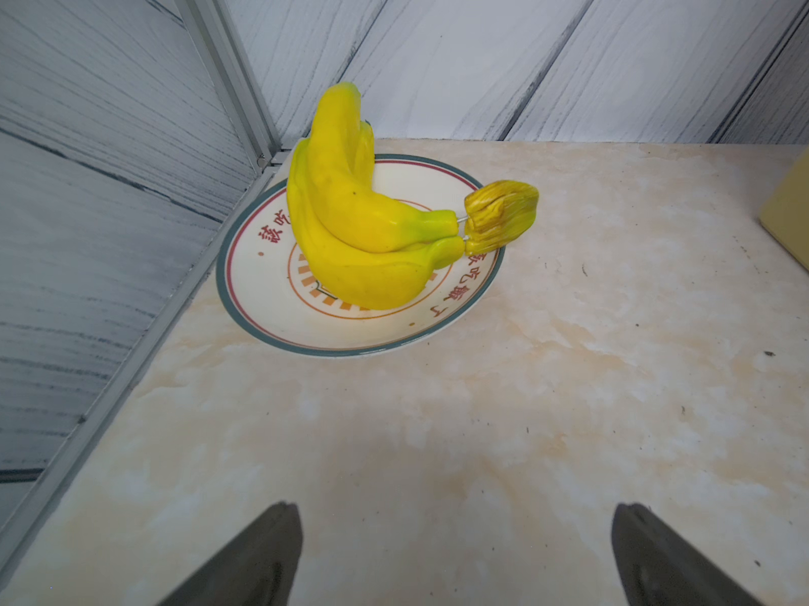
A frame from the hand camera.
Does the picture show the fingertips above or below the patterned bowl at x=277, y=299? below
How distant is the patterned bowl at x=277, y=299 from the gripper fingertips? 0.176 m
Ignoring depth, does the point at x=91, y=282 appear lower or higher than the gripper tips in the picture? higher
